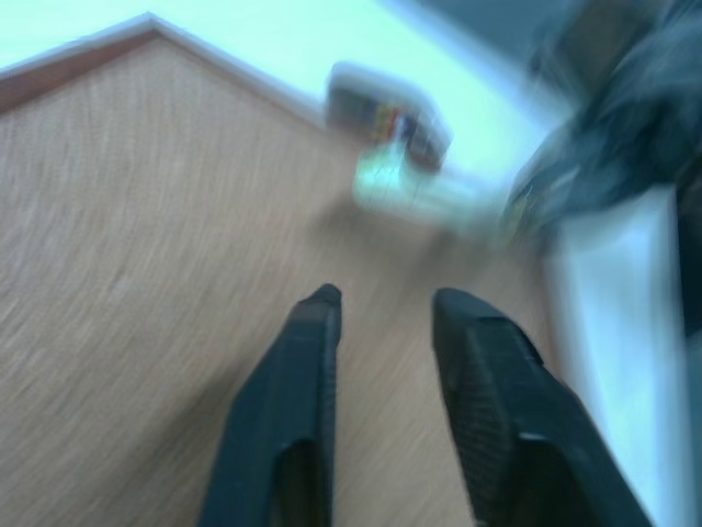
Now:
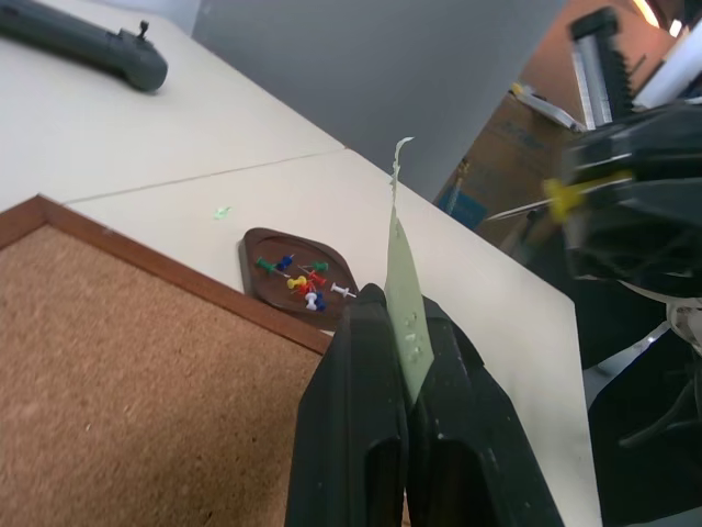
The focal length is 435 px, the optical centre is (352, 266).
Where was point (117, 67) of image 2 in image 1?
out of view
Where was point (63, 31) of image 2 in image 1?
out of view
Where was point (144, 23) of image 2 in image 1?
out of view
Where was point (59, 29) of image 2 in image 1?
out of view
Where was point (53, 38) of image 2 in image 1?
out of view
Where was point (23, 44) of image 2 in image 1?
out of view
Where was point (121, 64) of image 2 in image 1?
out of view
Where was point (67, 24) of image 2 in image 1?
out of view
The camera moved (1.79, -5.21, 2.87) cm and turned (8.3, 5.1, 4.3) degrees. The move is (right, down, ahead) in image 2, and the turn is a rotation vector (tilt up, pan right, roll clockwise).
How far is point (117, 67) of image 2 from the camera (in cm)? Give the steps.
In image 1: out of view, so can't triangulate
Depth ≈ 43.8 cm
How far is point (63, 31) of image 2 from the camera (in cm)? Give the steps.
In image 1: out of view, so can't triangulate
Depth ≈ 40.3 cm
